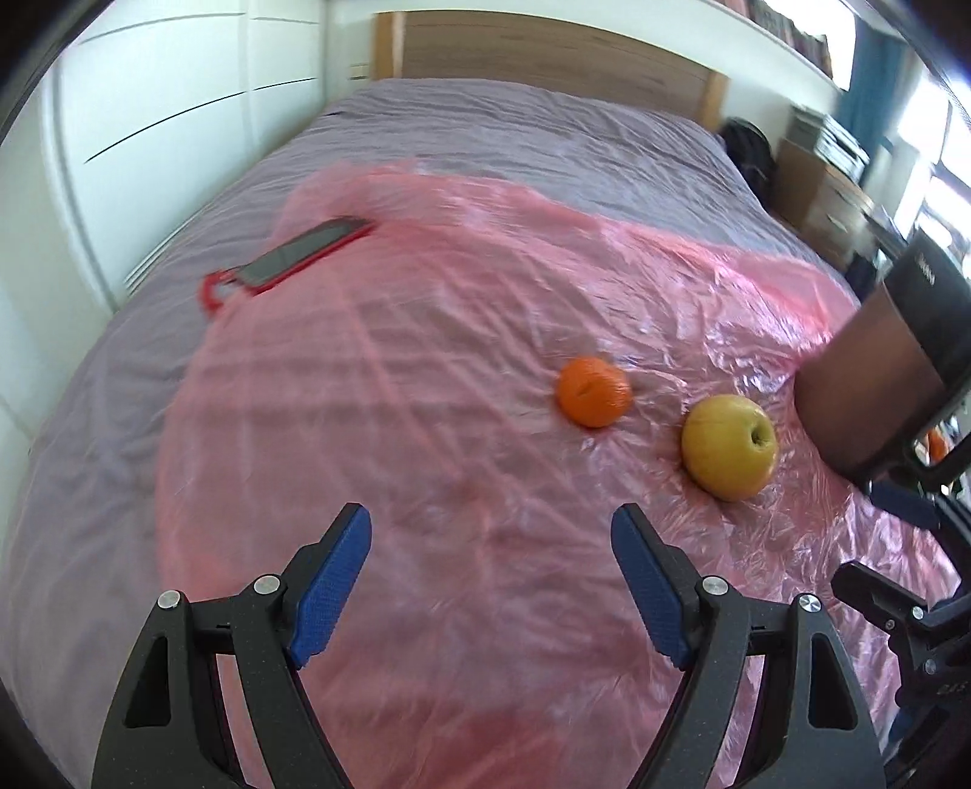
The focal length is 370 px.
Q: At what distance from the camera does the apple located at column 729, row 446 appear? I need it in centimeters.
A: Roughly 19.3 centimeters
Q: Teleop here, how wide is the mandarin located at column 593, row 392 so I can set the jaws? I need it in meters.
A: Roughly 0.046 meters
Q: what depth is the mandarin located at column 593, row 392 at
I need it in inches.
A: Roughly 8.3 inches
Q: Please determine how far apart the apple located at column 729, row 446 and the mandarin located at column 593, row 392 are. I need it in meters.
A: Roughly 0.094 meters
